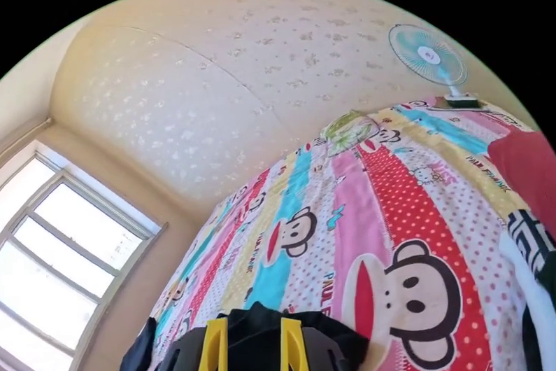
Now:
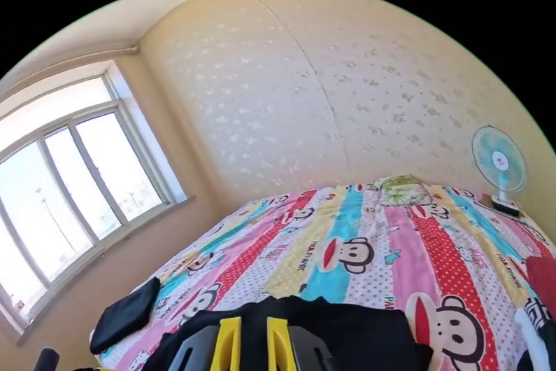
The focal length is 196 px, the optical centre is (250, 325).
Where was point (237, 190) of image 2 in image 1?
[202, 200]
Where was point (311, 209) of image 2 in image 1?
[263, 193]
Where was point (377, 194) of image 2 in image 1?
[325, 147]
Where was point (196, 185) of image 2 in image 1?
[164, 212]
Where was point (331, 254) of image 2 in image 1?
[274, 242]
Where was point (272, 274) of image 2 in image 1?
[226, 286]
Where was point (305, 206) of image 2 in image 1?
[260, 192]
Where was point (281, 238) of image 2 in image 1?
[236, 240]
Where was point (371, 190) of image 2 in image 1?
[319, 144]
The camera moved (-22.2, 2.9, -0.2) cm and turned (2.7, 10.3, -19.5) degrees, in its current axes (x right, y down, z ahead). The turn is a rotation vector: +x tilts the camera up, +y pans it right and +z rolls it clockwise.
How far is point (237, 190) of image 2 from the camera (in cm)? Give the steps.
In image 1: (202, 200)
Lens distortion: too large to triangulate
Estimated depth: about 170.6 cm
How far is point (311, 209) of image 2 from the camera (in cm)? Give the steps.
In image 1: (263, 193)
Lens distortion: too large to triangulate
Estimated depth: about 97.9 cm
